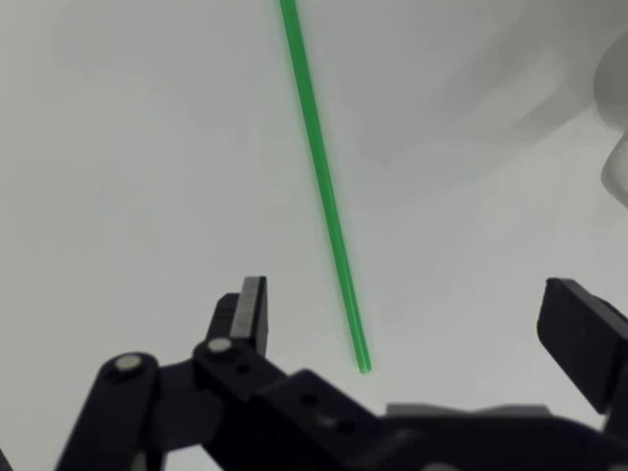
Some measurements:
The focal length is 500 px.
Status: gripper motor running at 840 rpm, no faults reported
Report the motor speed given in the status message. 840 rpm
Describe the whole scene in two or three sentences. A thin, straight green stick lies on a plain pale grey surface, running from the top edge down towards the lower middle. Black gripper parts with visible bolts fill the bottom of the view. At the right edge, pale rounded objects are partly in view.
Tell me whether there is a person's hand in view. No, there is no hand in view.
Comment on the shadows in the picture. Soft, diffuse shadows fall across the pale surface in the upper right.
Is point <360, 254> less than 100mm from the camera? no
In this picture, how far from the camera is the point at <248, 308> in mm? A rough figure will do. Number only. 136
